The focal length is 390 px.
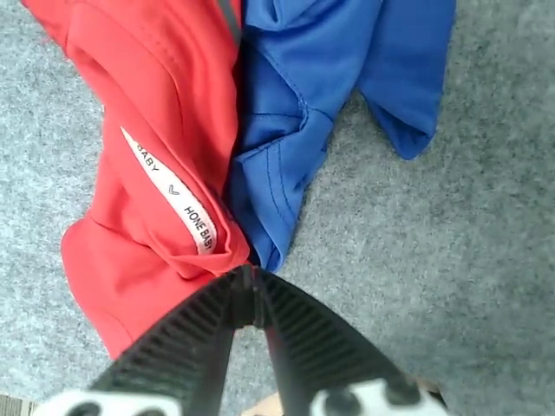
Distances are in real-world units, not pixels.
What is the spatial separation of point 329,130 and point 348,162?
0.043 metres

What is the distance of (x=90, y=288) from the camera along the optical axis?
0.670 ft

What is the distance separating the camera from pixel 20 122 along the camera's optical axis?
216mm

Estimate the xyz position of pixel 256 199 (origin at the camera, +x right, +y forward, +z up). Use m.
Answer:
(-0.009, 0.183, 0.004)

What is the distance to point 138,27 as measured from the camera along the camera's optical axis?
0.126 metres

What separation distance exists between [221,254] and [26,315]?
0.548ft

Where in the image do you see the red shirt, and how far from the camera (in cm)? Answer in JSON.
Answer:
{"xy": [140, 156], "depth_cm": 14.7}

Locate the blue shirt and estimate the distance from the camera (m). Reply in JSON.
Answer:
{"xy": [321, 78], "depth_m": 0.163}

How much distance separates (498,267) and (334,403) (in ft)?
0.622

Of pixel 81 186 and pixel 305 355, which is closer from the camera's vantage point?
pixel 305 355

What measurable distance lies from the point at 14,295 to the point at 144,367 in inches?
8.22

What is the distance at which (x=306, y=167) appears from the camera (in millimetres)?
179

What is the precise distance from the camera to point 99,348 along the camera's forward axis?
0.813 feet

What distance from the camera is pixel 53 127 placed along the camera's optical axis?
216mm

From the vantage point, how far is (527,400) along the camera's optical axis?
0.785 ft

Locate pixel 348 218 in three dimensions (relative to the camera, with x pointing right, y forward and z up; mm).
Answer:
(41, 218, -5)

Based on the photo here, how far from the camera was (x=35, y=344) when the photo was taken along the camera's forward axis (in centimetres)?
24.9

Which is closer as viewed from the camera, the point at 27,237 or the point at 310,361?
the point at 310,361

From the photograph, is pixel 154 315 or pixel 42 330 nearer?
pixel 154 315
